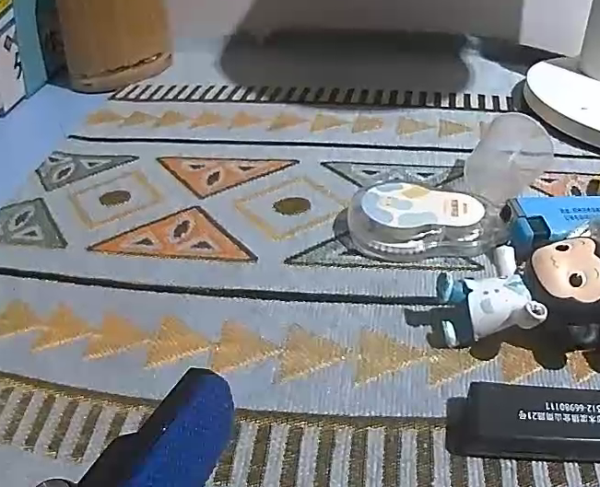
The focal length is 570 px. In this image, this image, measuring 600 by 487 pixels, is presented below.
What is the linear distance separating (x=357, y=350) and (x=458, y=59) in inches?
12.71

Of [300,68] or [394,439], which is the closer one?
[394,439]

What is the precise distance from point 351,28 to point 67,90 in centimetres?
24.5

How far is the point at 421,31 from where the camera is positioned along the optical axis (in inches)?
17.58

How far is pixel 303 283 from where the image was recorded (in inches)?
9.20

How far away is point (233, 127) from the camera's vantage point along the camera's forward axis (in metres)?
0.351

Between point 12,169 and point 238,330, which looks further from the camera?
point 12,169

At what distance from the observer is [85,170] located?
319mm

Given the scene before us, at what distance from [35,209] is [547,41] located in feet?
1.351

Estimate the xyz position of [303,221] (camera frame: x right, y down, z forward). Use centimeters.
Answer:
(0.2, -1.0, 26.9)

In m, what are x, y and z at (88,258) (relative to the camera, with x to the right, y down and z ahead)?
(-0.101, 0.008, 0.254)

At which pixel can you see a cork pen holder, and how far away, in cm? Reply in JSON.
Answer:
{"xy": [111, 9], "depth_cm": 38.5}

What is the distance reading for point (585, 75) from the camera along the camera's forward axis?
14.61 inches

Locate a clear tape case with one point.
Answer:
(417, 220)

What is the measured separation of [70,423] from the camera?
0.183 meters

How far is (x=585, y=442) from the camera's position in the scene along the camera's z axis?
14.7 centimetres

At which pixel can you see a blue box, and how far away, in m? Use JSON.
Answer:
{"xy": [568, 210], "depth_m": 0.229}

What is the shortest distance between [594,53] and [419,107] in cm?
14.3

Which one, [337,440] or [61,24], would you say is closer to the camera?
[337,440]

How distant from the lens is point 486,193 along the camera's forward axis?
27.4 cm
